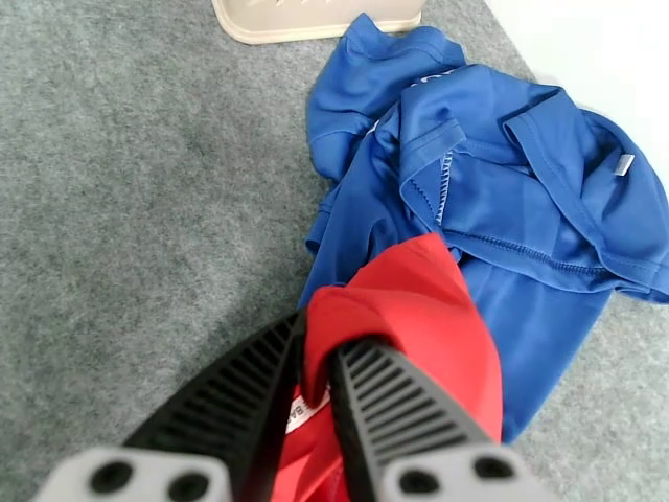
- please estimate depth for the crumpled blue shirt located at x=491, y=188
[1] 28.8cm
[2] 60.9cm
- 1
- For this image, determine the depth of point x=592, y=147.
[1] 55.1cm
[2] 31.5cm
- 2
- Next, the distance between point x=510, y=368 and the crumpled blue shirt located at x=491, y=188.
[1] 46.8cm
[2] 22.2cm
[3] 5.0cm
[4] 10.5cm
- 4
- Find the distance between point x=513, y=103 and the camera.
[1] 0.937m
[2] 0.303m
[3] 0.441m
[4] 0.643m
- 2
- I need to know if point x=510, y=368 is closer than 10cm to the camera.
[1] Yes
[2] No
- 2
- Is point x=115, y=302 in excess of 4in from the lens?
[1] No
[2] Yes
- 2
